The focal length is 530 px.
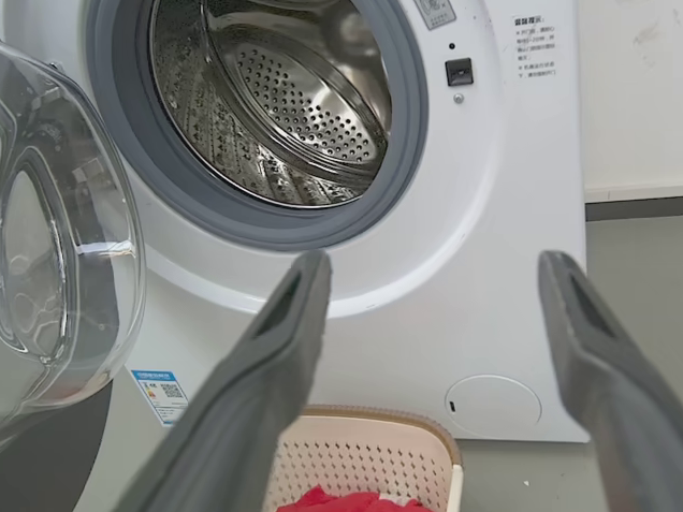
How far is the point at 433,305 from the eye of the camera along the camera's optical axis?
56.3 centimetres

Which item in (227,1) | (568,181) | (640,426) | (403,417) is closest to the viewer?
(640,426)

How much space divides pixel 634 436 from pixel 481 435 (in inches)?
25.09

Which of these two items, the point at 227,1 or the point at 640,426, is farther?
the point at 227,1

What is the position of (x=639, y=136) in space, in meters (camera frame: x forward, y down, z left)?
(0.948, -0.233, -0.575)

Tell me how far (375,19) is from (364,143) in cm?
47.5

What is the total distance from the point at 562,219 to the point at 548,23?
6.82 inches

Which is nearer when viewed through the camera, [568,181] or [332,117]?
[568,181]

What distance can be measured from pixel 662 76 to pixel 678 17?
10.3 centimetres

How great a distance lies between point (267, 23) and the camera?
866mm

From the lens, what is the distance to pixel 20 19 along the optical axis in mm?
551

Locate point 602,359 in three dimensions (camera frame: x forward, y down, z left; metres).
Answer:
(0.077, 0.016, -0.040)

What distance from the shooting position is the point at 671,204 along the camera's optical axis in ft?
3.224

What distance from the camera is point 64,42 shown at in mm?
555

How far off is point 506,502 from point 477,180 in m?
0.395

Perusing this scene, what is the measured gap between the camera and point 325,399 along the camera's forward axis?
0.698 m

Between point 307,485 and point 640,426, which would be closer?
point 640,426

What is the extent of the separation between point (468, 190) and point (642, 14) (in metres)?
0.648

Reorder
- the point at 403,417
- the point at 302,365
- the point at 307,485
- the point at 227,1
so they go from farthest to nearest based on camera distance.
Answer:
the point at 227,1 > the point at 307,485 > the point at 403,417 > the point at 302,365

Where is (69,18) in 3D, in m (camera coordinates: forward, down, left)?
(0.539, -0.229, 0.260)

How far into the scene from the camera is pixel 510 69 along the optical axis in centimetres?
40.7

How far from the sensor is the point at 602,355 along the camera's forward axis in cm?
7.8

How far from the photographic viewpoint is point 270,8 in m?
0.852
